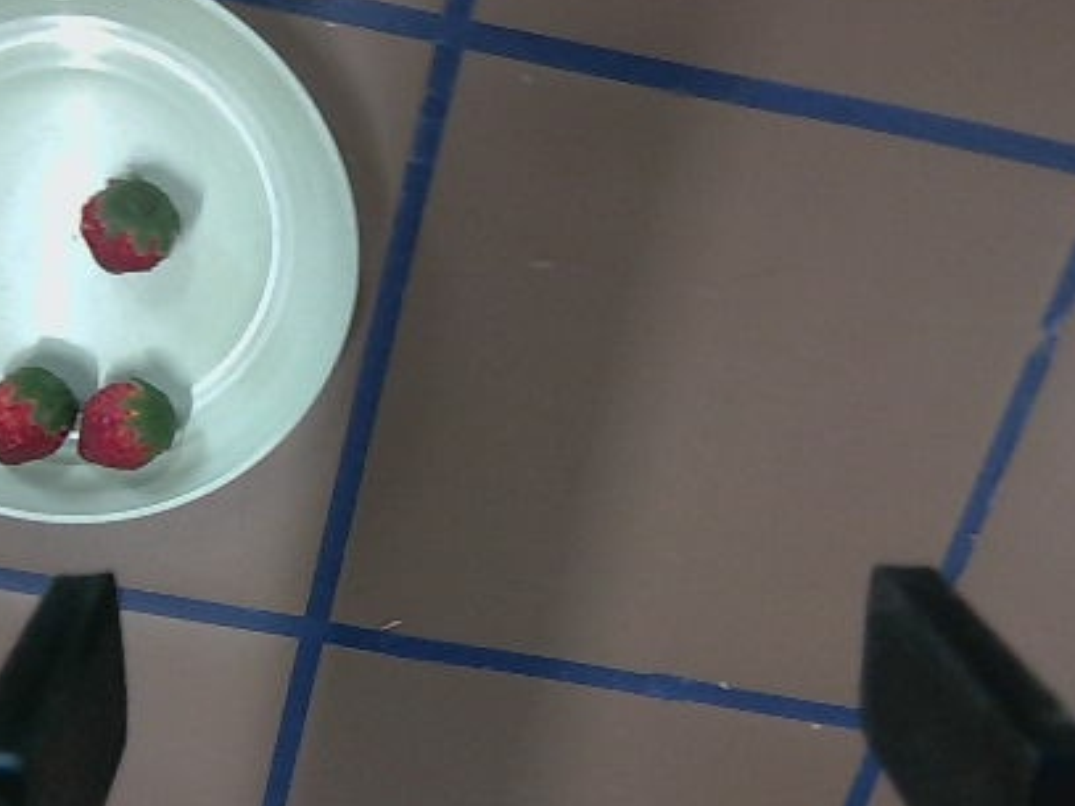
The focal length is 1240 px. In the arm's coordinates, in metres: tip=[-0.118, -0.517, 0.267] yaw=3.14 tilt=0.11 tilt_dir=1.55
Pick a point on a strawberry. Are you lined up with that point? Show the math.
Strawberry: at (30, 405)
Spot straight below the gripper: (452, 152)
Offset right in the picture: about -0.147 m
Offset up in the picture: about -0.080 m
Picture right, in the arm's axes = (cos(yaw), sin(yaw)) = (cos(3.14), sin(3.14)) = (-1.000, 0.002)
Picture up, in the arm's axes = (-sin(yaw), cos(yaw)) = (-0.002, -1.000)
Move = offset right * picture right + offset up * picture up = -0.147 * (-1.000, 0.002) + (-0.080) * (-0.002, -1.000) = (0.147, 0.080) m
Target = tip + move = (-0.118, -0.517) + (0.147, 0.080) = (0.029, -0.437) m
Length of the move = sqrt(0.147^2 + 0.080^2) = 0.167 m
Lined up (within 0.02 m)? 0.167 >= 0.02, so no
